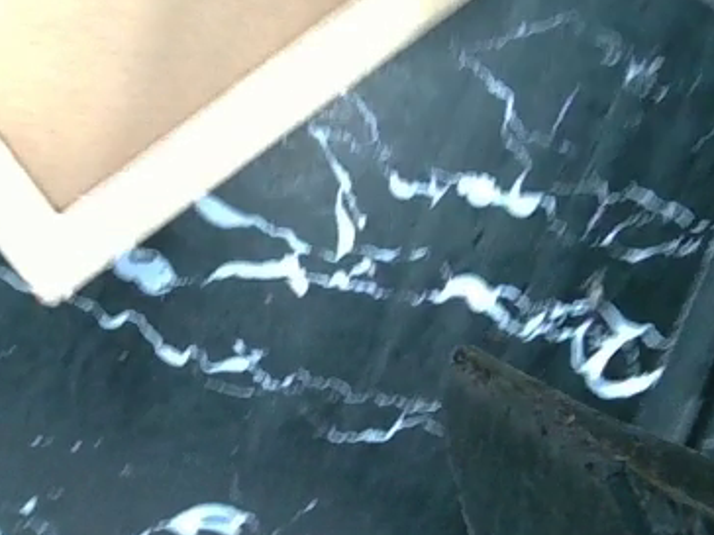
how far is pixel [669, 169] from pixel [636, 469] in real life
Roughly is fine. About 23 centimeters
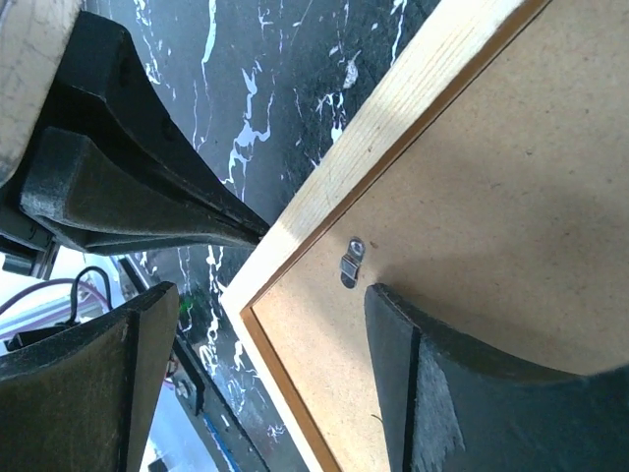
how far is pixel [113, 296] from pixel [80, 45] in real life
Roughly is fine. About 50 centimeters
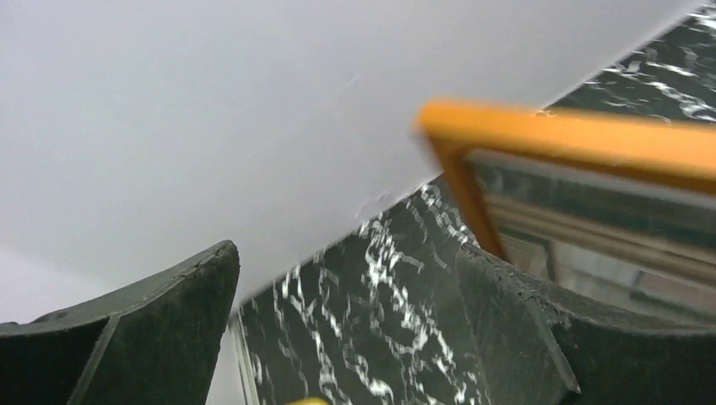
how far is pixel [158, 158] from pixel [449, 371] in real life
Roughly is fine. About 42 centimeters
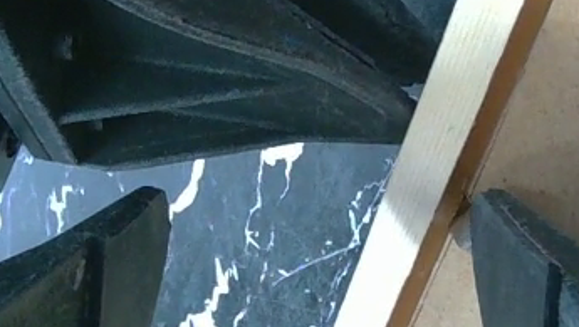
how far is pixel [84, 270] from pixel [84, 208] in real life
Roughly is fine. About 29 centimeters
